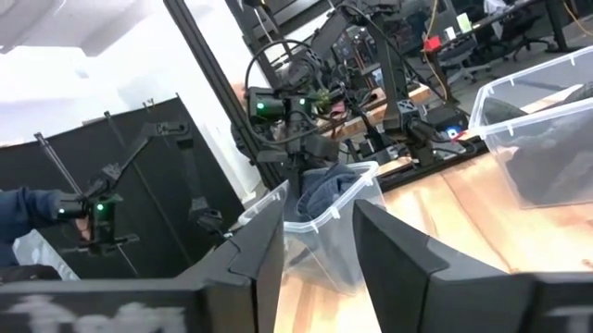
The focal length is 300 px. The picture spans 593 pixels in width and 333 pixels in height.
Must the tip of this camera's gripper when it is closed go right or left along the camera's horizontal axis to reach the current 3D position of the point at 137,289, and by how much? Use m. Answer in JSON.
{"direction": "left", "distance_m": 0.028}

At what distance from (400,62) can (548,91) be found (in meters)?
0.28

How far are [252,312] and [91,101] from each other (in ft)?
14.21

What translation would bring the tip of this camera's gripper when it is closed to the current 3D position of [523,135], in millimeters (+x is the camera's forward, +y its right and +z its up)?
(282, 289, 56)

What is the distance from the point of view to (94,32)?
12.622 feet

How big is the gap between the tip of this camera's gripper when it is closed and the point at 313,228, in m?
0.33

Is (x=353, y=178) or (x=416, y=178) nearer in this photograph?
(x=353, y=178)

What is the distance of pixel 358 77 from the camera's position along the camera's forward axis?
193.4cm

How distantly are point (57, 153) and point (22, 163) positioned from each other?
0.27 metres

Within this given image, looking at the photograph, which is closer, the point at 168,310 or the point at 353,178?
the point at 168,310

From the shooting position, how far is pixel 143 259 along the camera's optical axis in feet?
9.19

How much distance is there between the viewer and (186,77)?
384.4cm

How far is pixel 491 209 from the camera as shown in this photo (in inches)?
19.08

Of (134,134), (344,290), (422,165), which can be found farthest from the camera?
(134,134)

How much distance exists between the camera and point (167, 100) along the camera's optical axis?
12.060 ft

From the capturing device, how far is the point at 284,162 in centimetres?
60.0

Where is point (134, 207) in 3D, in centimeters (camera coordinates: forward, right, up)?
(289.4, -154.9, -42.0)

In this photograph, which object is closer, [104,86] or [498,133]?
[498,133]

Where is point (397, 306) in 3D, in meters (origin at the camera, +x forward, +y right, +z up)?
(0.073, 0.025, -0.035)

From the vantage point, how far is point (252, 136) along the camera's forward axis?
76.6 centimetres

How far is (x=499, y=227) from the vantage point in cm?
44.0

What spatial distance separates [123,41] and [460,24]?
14.462ft

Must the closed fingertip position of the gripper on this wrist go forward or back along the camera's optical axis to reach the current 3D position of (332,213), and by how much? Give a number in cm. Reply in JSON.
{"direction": "forward", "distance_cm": 34.0}

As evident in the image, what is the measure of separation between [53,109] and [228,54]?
2311 mm

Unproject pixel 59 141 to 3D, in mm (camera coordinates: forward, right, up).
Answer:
(2553, -2017, 190)

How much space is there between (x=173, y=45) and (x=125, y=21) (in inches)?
29.00

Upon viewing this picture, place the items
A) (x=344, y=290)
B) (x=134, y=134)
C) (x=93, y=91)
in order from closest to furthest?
1. (x=344, y=290)
2. (x=134, y=134)
3. (x=93, y=91)
